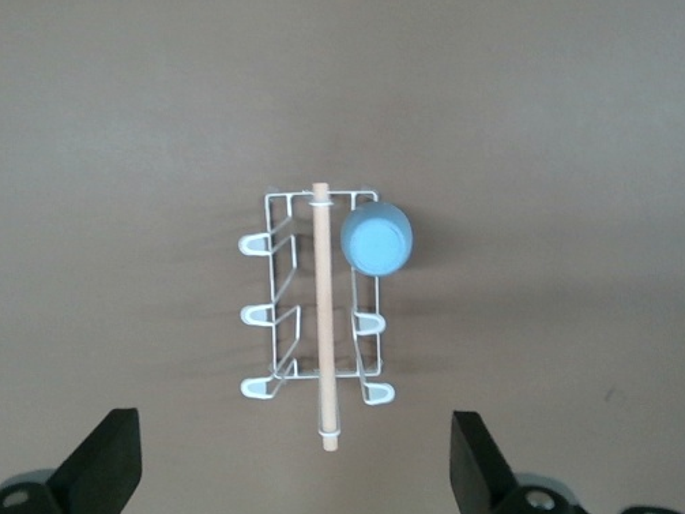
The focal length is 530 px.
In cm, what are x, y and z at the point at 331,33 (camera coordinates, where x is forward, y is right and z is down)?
(61.0, -1.3, -26.2)

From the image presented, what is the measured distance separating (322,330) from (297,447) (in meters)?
0.27

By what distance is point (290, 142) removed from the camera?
2.061 ft

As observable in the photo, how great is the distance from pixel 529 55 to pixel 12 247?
667 mm

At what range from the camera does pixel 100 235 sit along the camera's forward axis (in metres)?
0.64

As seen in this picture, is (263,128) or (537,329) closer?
(263,128)

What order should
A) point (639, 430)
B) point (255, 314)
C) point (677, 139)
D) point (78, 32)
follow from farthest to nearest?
point (639, 430) → point (677, 139) → point (78, 32) → point (255, 314)

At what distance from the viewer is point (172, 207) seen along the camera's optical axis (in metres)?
0.64

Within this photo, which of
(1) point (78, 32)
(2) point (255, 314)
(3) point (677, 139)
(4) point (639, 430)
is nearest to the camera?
(2) point (255, 314)

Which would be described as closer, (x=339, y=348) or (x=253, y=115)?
(x=253, y=115)

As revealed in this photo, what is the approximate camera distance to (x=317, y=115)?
0.62 meters

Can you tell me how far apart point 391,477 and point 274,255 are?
33.0cm

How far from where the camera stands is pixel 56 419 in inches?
26.45

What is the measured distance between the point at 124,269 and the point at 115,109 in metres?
0.19

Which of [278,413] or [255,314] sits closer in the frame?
[255,314]

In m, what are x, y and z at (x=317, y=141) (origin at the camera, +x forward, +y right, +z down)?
(0.629, -0.030, -0.139)

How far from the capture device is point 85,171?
0.62 meters

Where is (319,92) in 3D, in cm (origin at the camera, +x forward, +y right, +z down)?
(62.0, -2.8, -19.5)

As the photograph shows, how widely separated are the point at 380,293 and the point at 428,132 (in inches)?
8.02

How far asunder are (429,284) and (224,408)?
306 millimetres

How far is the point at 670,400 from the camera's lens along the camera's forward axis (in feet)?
2.27

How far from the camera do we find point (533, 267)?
66.0cm

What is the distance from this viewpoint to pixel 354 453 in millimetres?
691
